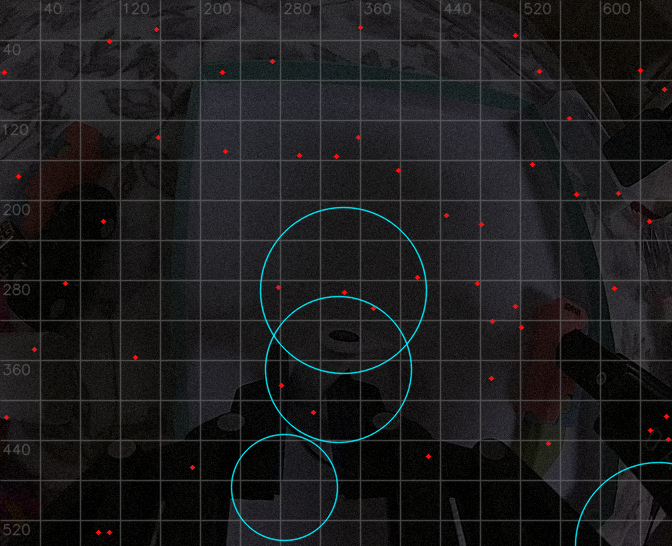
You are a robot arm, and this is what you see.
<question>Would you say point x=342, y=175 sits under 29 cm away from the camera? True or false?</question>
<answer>True.</answer>
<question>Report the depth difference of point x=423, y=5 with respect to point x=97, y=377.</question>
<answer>Around 14.7 cm.</answer>
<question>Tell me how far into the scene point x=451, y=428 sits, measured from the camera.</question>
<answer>Around 15.6 cm.</answer>
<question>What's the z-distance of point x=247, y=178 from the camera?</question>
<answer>Around 17.4 cm.</answer>
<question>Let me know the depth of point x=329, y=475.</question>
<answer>Around 13.8 cm.</answer>
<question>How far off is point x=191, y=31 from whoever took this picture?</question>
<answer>Around 20.6 cm.</answer>
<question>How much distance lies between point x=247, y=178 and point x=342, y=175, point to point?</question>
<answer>Around 5.1 cm.</answer>
